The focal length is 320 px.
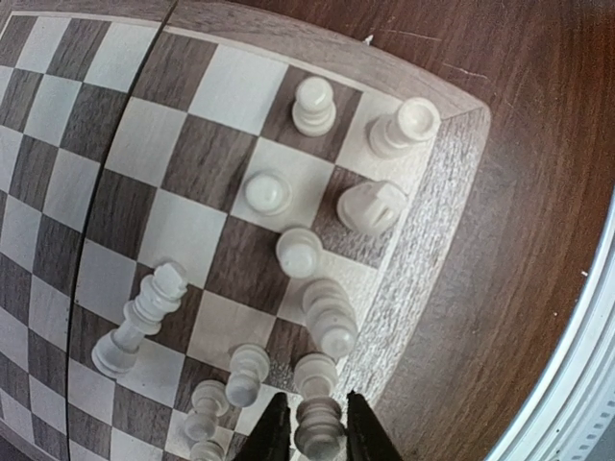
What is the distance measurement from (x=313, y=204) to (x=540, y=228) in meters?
0.13

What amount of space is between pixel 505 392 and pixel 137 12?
277 mm

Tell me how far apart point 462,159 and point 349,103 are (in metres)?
0.05

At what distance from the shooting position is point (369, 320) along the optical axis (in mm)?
123

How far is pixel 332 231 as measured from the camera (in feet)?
0.39

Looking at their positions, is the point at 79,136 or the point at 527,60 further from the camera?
the point at 527,60

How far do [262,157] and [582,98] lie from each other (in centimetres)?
19.6

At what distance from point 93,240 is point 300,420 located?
0.11 m

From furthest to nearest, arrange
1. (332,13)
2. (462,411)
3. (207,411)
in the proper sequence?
(462,411)
(332,13)
(207,411)

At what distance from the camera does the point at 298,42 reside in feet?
0.36

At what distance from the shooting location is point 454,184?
0.12 metres

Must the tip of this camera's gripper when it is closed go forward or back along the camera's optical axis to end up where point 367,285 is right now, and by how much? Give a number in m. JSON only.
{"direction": "forward", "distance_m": 0.028}

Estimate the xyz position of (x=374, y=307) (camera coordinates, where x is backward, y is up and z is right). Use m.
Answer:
(-0.122, -0.026, 0.022)

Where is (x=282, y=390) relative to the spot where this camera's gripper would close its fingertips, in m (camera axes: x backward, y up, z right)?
(-0.031, -0.010, -0.015)

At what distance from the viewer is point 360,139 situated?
0.376 feet

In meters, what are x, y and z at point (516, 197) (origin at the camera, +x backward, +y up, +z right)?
(-0.145, 0.022, 0.103)

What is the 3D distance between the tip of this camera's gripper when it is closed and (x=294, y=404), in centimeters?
3.7

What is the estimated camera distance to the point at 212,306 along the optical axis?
11.8 cm

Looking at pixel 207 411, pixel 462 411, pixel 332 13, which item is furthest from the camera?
pixel 462 411

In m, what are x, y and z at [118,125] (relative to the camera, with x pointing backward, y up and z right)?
(-0.108, 0.046, -0.080)

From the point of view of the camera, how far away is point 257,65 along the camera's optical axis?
109 mm

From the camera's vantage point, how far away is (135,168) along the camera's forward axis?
0.363 ft

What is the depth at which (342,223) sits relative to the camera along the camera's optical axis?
11.7 cm

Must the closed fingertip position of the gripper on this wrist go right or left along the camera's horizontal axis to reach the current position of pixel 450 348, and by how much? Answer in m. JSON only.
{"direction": "right", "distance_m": 0.068}

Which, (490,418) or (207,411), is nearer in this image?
(207,411)

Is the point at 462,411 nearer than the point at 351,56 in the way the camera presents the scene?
No

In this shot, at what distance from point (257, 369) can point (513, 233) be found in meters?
0.14
